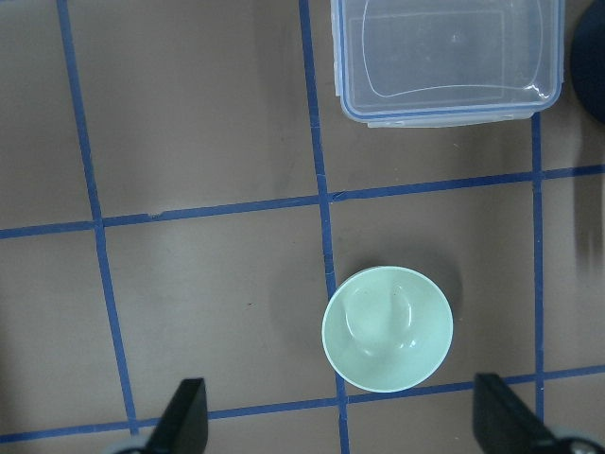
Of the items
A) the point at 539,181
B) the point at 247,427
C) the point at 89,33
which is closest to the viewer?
the point at 89,33

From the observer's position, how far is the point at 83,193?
0.469m

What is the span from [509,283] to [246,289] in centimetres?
29.9

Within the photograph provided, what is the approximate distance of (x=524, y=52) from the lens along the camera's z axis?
0.394 m

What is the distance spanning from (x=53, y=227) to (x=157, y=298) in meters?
0.134

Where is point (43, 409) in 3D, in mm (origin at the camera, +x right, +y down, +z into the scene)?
(-303, 211, 506)

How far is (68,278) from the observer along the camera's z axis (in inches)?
19.00

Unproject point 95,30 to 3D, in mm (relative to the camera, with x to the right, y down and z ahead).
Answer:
(-213, -199, 445)

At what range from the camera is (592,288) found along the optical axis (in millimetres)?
507

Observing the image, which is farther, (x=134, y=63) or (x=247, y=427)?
(x=247, y=427)

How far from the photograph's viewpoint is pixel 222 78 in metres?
0.457

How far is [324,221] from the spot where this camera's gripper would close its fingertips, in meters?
0.330

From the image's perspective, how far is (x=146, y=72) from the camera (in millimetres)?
453

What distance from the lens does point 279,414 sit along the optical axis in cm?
51.8

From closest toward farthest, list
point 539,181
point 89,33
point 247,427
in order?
point 89,33, point 539,181, point 247,427

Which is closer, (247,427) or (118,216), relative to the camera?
(118,216)

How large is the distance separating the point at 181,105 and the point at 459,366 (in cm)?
43.0

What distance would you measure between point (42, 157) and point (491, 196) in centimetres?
48.5

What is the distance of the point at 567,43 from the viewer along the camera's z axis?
0.461m

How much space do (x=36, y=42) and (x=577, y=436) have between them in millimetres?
760

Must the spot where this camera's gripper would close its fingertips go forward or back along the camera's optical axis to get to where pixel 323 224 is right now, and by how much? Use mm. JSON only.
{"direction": "forward", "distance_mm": 324}

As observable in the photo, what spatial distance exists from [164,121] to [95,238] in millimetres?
147

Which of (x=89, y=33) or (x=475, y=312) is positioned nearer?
(x=89, y=33)

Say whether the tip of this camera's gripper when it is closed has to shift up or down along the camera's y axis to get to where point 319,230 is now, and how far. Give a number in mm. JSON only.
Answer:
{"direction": "up", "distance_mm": 54}

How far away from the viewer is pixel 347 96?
39.0cm

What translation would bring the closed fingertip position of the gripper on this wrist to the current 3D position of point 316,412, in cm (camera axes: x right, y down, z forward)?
(0.2, 16.2, 36.0)

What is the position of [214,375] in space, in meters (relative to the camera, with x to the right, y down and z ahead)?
(-0.104, 0.171, 0.507)
